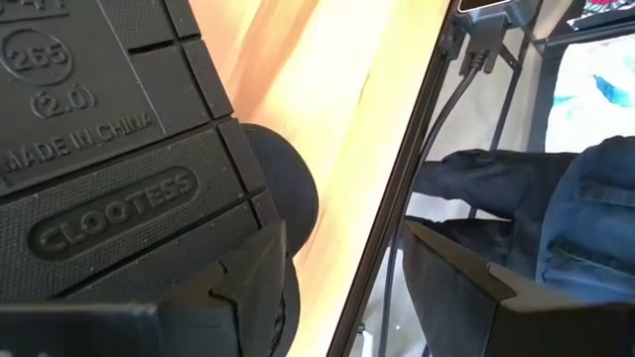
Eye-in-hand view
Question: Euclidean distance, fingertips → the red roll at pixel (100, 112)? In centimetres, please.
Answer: red roll not visible

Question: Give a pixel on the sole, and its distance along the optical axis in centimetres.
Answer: (109, 149), 9.2 centimeters

